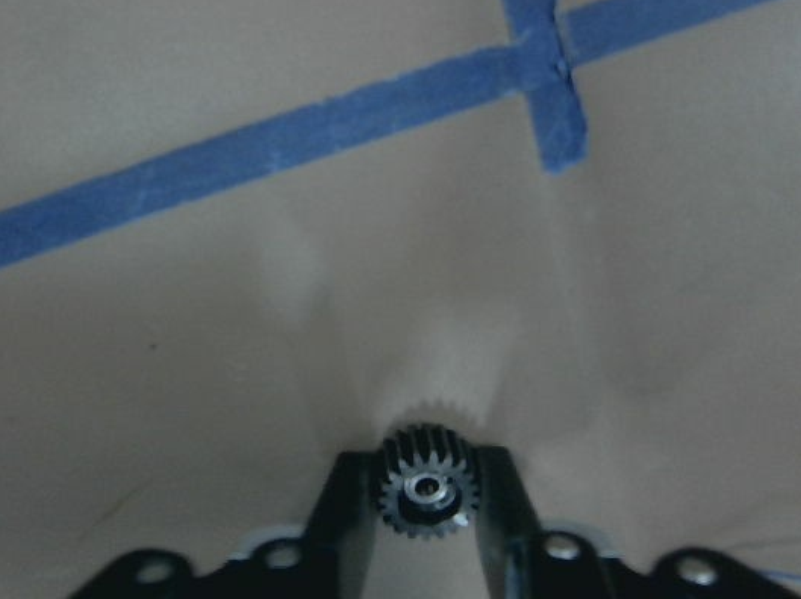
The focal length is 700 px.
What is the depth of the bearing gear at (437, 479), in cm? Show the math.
True span ~ 2.1 cm
Edge pixels: (374, 485), (477, 476)
Apparent span = sqrt((477 - 374)**2 + (485 - 476)**2) = 103 px
Depth = focal length * true span / apparent span = 700 * 2.1 / 103 = 14.3 cm
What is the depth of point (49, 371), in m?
0.141
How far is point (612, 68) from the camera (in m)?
0.130
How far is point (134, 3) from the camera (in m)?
0.121
